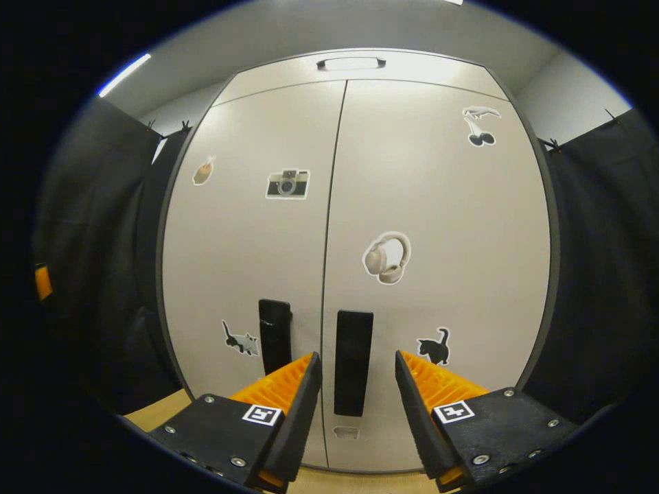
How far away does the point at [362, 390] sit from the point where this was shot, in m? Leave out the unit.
0.167
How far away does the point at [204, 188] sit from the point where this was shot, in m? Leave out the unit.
0.251
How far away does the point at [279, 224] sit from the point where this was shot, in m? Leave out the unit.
0.225
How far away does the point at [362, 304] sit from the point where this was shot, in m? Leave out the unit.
0.203
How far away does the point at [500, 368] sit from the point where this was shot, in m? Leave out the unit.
0.155
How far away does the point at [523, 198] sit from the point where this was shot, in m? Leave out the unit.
0.169
